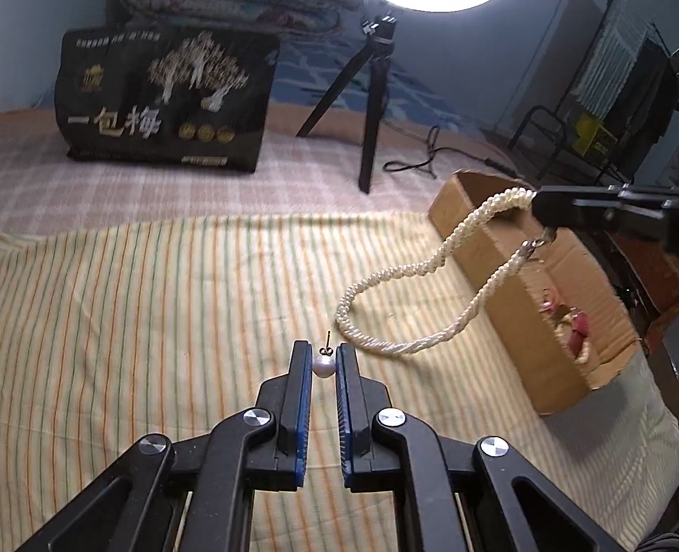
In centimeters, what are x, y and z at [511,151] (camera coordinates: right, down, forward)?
(110.7, -77.8, 183.1)

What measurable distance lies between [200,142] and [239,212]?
3.36 inches

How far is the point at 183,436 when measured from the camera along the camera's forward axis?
163 millimetres

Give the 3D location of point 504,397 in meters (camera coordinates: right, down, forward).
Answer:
(0.140, 0.103, 0.247)

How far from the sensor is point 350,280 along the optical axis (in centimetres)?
27.9

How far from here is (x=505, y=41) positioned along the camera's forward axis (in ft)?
4.820

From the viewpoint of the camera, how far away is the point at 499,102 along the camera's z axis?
6.023ft

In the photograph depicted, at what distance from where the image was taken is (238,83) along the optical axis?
0.881 feet

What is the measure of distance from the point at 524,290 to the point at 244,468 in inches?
10.06

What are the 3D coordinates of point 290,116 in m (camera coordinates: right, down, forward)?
(-0.070, -0.235, 0.452)

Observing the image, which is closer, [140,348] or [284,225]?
[140,348]

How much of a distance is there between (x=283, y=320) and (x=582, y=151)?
2367 millimetres

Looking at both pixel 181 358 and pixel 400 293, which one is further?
pixel 400 293

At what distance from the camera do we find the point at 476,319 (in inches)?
11.50

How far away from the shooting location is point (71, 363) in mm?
160

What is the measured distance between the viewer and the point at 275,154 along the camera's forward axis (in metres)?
0.374

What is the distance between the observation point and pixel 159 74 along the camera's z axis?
242 mm

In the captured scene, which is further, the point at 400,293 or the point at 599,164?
the point at 599,164

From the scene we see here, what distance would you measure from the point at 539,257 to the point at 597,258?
4.435 feet

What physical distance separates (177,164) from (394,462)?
340mm

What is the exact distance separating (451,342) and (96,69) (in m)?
0.422

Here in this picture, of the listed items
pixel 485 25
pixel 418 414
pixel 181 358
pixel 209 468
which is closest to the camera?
pixel 209 468

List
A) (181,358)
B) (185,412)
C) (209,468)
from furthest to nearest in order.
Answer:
(181,358) > (185,412) > (209,468)
